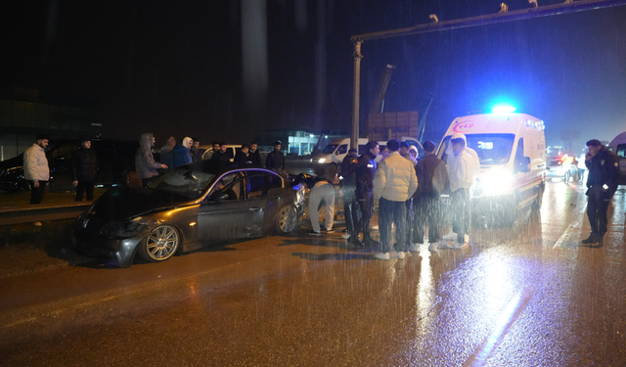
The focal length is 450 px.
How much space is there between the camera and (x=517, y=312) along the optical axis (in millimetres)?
4629

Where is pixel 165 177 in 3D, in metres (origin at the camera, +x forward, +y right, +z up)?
(7.93, -2.59, 0.10)

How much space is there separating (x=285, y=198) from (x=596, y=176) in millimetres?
5536

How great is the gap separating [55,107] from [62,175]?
24714mm

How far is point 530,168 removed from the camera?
10.8 metres

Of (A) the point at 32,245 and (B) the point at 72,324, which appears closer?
(B) the point at 72,324

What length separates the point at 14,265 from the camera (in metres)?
6.16

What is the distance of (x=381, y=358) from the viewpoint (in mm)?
3547

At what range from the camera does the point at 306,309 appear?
4660mm

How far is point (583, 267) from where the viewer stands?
21.1ft

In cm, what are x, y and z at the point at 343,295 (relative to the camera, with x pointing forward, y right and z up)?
(514, 35, -127)

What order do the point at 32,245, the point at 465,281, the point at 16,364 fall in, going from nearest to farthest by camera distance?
the point at 16,364
the point at 465,281
the point at 32,245

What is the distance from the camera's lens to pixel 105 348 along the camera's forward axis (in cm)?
370

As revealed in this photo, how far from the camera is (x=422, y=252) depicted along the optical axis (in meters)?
7.49

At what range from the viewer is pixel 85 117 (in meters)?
37.5

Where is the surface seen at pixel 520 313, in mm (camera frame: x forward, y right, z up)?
(4598, 2118, -1326)

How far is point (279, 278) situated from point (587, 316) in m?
3.45

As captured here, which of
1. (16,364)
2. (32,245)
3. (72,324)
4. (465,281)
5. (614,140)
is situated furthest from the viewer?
(614,140)

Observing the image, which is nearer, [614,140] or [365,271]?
[365,271]

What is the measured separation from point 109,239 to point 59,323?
1925 mm

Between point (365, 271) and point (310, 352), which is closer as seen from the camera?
point (310, 352)

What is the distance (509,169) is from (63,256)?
28.4 feet

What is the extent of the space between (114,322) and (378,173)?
13.2 feet
